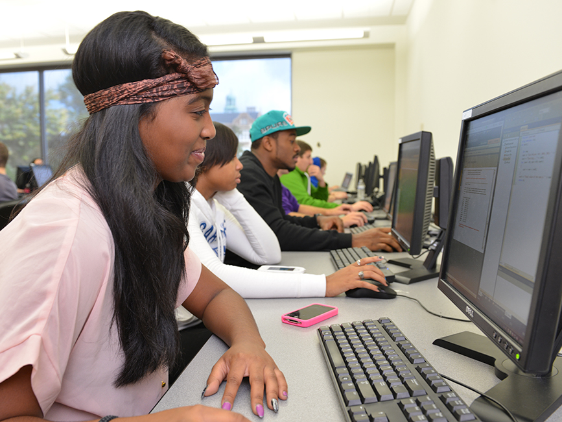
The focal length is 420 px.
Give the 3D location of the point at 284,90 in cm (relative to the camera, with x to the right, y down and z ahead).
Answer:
(5, -202, 709)

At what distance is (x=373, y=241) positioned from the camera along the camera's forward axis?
1.79m

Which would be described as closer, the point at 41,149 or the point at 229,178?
the point at 229,178

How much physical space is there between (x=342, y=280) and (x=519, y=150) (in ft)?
2.00

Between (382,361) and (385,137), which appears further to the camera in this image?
(385,137)

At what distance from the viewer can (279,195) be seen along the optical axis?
271 centimetres

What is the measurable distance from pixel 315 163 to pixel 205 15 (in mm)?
2455

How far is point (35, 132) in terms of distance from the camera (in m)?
7.37

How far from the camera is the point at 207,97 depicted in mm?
773

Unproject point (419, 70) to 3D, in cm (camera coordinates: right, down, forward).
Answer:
(158, -161, 492)

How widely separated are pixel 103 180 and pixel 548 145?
0.61m

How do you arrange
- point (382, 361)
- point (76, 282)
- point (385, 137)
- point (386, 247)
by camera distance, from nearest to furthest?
point (76, 282) < point (382, 361) < point (386, 247) < point (385, 137)

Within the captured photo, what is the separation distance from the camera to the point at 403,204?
61.4 inches

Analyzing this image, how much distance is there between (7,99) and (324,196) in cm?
616

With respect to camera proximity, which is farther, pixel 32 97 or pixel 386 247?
pixel 32 97

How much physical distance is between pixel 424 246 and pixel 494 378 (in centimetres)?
108

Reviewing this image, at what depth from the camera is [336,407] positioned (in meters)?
0.60

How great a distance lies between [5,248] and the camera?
54 cm

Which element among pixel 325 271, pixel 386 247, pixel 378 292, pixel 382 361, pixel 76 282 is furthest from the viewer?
pixel 386 247

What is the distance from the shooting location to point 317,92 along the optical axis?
6851 millimetres

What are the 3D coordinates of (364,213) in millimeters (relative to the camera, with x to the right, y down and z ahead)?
(621, 17, 3173)

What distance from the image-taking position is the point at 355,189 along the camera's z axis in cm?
622

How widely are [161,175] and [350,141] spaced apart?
637 cm
